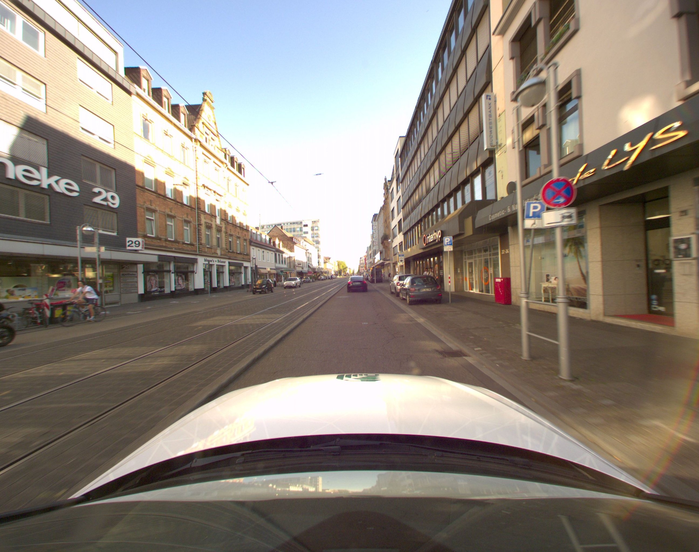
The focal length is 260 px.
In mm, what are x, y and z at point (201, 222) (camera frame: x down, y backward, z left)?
(-5502, -28238, 16489)

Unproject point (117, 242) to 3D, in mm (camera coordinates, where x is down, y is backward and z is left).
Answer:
(-2240, -18342, 16637)

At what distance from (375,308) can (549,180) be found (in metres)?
8.94

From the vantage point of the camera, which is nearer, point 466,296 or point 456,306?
point 456,306

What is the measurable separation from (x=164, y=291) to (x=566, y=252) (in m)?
28.4

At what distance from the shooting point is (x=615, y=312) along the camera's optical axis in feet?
22.1

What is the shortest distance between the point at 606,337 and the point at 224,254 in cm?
3499

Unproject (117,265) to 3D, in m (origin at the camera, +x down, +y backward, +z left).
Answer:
(-0.61, -18.29, 16.59)

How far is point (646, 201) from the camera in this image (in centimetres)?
659

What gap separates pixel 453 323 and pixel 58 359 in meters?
9.12

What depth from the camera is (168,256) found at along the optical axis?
23.2 meters

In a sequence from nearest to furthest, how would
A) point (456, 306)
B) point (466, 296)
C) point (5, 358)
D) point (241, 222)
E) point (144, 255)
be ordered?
point (5, 358) < point (456, 306) < point (466, 296) < point (144, 255) < point (241, 222)

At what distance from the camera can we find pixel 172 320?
33.4ft

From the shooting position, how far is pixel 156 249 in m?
21.8

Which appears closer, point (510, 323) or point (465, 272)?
point (510, 323)

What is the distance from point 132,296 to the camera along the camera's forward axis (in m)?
19.4

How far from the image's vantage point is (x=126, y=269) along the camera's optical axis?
1889cm

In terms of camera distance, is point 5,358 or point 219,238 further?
point 219,238

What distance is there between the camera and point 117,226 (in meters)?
18.5

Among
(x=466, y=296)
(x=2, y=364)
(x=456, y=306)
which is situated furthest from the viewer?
(x=466, y=296)

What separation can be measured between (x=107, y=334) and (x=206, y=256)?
914 inches

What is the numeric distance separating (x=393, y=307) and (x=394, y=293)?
740 centimetres

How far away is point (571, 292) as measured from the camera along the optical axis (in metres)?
8.38
